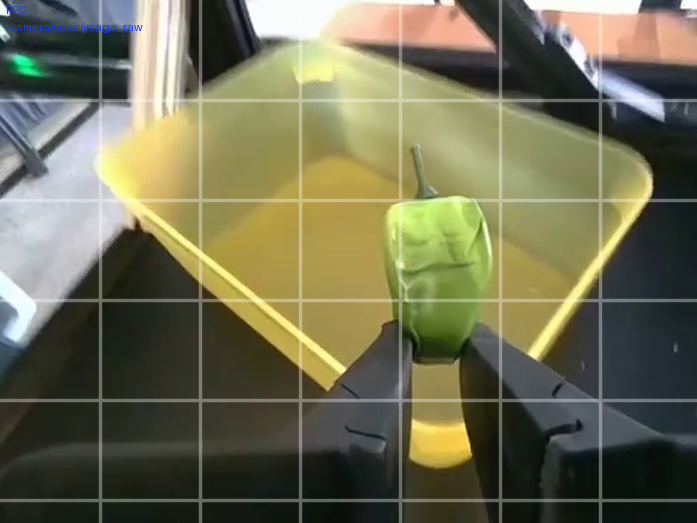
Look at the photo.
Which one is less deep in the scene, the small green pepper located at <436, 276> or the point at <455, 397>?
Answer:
small green pepper located at <436, 276>
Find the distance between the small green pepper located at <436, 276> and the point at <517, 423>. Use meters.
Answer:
0.030
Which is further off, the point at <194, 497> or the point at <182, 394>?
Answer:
point at <182, 394>
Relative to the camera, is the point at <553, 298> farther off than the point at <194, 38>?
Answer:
No
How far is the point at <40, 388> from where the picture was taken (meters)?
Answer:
0.209
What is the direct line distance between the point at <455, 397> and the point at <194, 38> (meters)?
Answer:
0.247
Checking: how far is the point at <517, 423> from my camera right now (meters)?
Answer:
0.066
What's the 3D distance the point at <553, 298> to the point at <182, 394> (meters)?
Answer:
0.156
